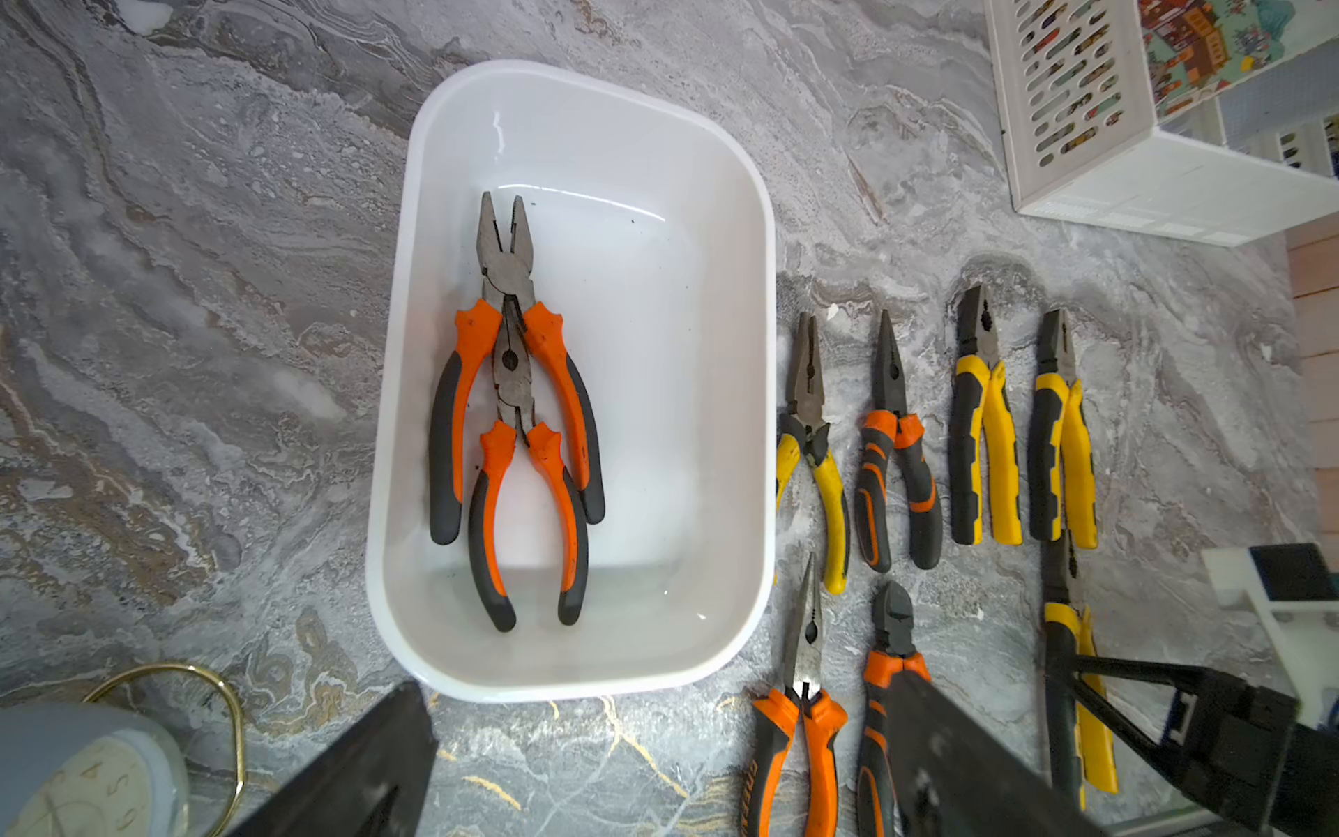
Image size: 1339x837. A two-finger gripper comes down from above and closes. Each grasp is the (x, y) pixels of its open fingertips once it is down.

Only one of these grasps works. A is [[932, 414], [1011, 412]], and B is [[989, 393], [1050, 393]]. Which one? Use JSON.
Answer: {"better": "A", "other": "finger_hits_object"}

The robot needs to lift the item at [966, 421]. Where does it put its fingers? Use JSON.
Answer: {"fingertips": [[928, 404], [1017, 422]]}

